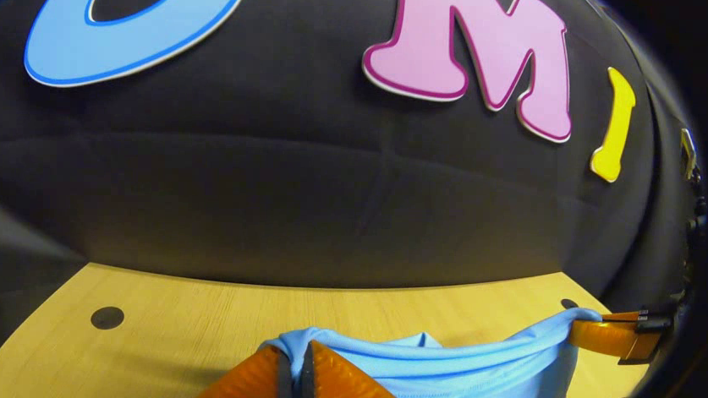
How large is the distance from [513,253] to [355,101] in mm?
383

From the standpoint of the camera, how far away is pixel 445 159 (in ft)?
0.95

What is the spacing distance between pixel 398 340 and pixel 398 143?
0.27 metres

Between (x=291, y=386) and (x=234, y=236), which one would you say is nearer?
(x=291, y=386)

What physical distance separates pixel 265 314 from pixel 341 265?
0.13m

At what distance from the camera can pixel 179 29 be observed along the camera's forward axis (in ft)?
0.50

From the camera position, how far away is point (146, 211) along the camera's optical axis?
0.24 meters

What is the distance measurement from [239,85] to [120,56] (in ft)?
0.41

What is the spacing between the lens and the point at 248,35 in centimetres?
18.1

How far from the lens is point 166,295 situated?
297 mm

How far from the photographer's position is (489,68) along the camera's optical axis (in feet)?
0.81

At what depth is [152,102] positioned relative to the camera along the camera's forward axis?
0.18 meters

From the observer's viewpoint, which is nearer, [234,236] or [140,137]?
[140,137]

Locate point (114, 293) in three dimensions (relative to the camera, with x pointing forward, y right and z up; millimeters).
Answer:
(258, -346, -155)

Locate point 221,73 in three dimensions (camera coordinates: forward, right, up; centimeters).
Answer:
(19.0, -10.6, 12.8)

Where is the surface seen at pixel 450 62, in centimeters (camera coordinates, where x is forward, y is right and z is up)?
(23.6, 10.7, 16.0)

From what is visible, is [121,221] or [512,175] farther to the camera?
[512,175]

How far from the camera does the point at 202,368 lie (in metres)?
0.21

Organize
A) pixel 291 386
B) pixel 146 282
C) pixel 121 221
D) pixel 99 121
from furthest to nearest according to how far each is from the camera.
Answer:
pixel 146 282
pixel 121 221
pixel 99 121
pixel 291 386

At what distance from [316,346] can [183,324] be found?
0.26m

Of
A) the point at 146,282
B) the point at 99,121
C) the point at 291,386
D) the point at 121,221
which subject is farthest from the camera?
the point at 146,282

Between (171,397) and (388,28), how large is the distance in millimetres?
469

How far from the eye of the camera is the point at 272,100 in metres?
0.21
